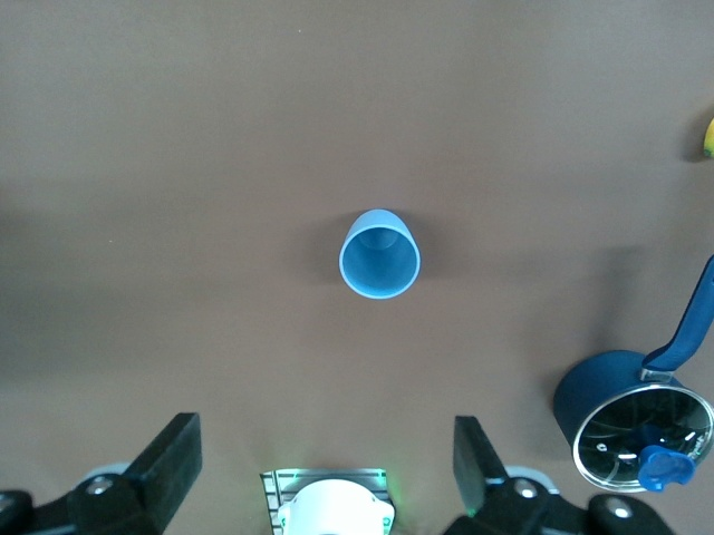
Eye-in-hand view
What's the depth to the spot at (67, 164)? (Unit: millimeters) 494
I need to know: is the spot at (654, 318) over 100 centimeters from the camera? no
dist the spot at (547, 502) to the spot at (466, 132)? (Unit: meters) 0.428
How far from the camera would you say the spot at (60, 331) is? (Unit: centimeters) 58.2
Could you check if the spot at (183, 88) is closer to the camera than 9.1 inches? no
